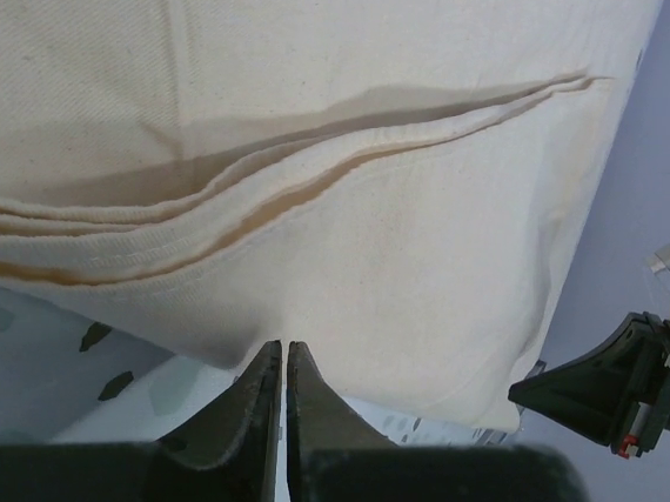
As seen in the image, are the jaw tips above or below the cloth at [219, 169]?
below

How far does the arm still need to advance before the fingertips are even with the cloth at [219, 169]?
2.8 cm

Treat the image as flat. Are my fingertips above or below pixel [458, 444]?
above

